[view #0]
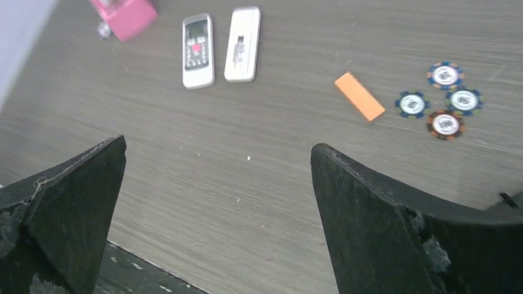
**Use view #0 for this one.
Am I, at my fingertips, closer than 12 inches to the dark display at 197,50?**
No.

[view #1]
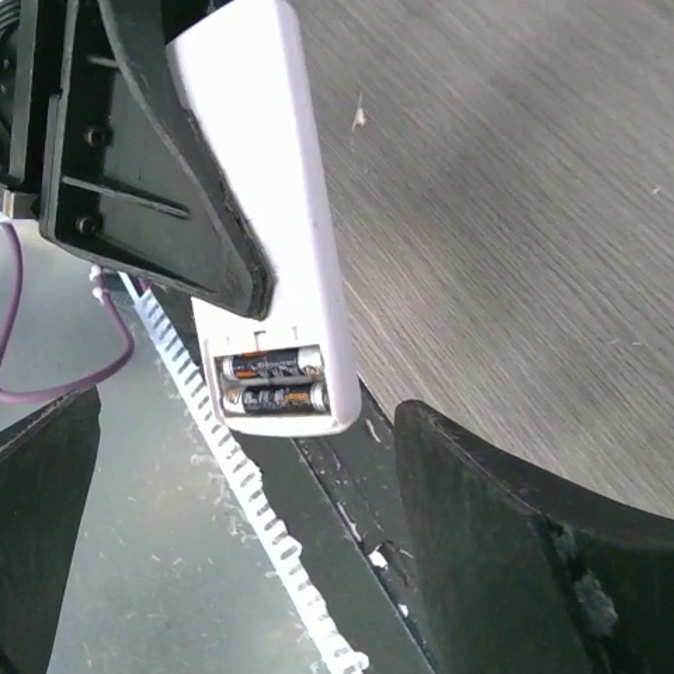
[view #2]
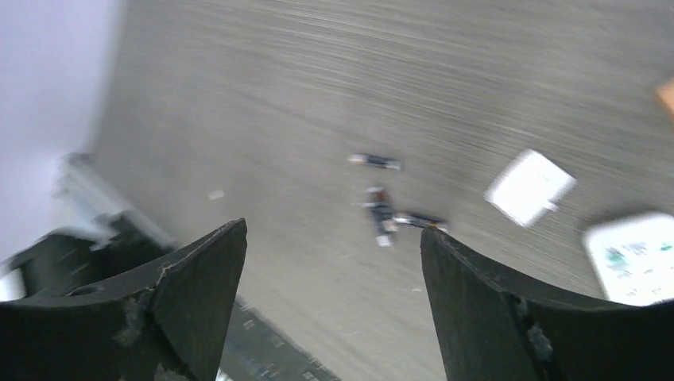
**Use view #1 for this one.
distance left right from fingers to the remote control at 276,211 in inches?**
Right by 0.3 inches.

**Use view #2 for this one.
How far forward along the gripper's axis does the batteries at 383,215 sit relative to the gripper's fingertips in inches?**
About 3.9 inches.

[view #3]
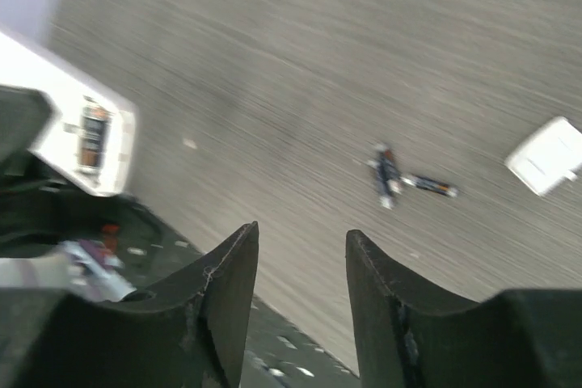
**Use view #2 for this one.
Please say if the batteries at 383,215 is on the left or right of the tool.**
Right.

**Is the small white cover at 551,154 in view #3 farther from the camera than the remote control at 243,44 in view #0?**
No.

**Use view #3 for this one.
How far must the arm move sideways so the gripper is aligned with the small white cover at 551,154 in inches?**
Right by 7.1 inches.

